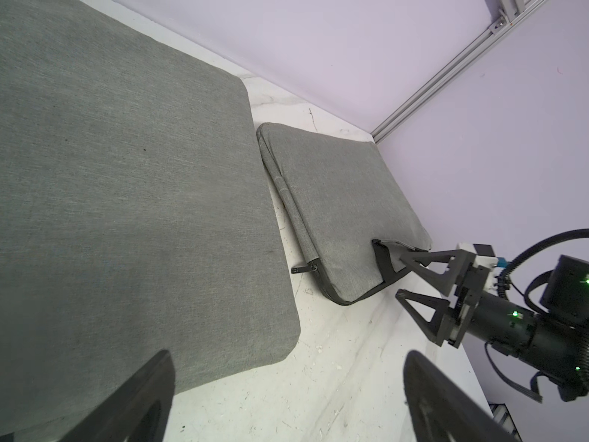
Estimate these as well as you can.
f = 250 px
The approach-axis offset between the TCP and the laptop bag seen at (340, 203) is 346 millimetres.
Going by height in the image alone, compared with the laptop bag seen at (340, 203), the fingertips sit lower.
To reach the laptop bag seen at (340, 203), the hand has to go right.
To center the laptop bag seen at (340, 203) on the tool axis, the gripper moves 80 millimetres to the right and 84 millimetres down.
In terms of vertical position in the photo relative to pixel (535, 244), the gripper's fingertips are further down.
